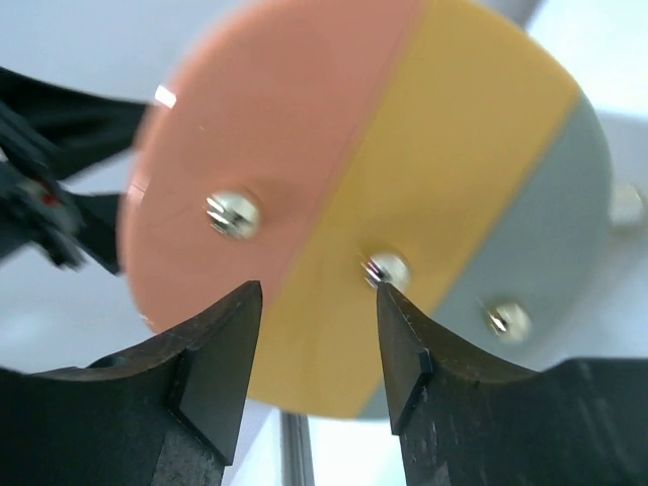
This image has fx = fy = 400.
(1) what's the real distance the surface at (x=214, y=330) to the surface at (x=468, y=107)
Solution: About 13.8 cm
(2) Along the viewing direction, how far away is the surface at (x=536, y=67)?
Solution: About 16.5 cm
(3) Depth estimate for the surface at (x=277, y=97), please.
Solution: About 15.8 cm
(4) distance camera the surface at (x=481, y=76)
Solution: About 16.4 cm
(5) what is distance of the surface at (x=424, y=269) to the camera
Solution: About 20.0 cm
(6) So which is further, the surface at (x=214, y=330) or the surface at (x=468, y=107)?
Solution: The surface at (x=468, y=107)
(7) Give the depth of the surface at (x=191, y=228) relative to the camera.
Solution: About 17.8 cm
